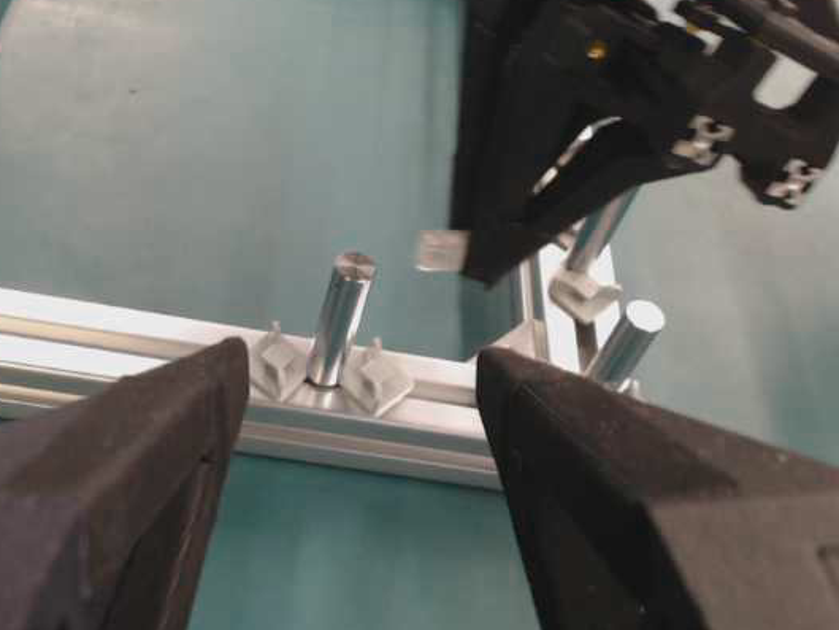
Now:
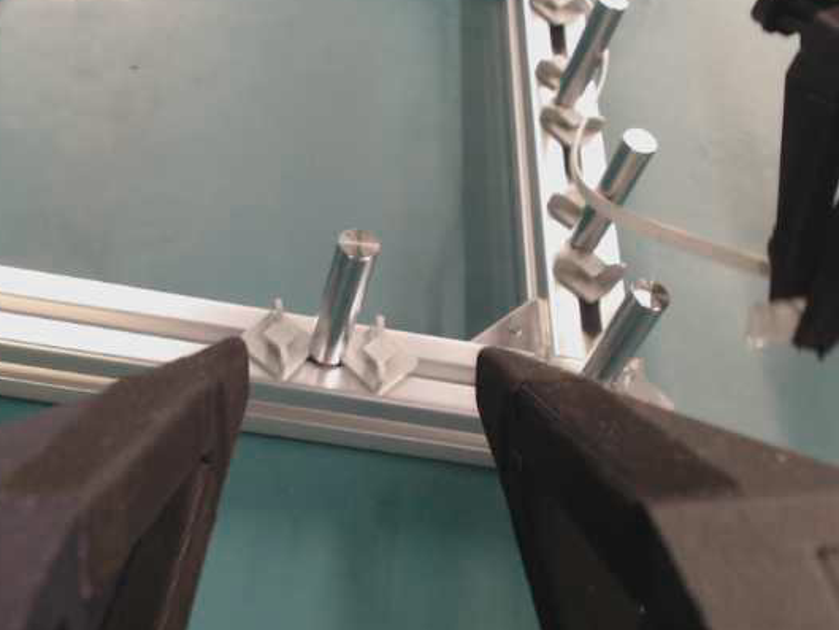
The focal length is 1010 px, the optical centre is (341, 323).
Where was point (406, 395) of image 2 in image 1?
[404, 417]
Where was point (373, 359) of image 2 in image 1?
[370, 380]
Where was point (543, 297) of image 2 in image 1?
[539, 319]
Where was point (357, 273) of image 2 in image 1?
[355, 295]
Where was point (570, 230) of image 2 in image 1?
[565, 253]
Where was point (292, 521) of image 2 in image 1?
[290, 542]
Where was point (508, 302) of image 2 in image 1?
[504, 326]
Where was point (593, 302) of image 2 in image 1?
[589, 323]
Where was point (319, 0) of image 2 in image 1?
[316, 26]
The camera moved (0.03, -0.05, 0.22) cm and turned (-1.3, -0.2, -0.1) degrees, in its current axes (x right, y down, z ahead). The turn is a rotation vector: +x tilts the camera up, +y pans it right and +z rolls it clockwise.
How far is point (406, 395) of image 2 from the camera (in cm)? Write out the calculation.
Match in image 1: (404, 417)
Lens distortion: small
Corrected for the turn = (404, 417) rotated by (1.3, 0.2, 0.1) degrees = (407, 394)
Disparity in x = 407 − 406 = 1 px, too small to triangulate
Depth ≈ 31.9 cm
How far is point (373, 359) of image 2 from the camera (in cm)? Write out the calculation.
Match in image 1: (370, 380)
Lens distortion: small
Corrected for the turn = (370, 380) rotated by (1.3, 0.2, 0.1) degrees = (373, 357)
Disparity in y = 357 − 359 = -2 px, too small to triangulate
Depth ≈ 32.0 cm
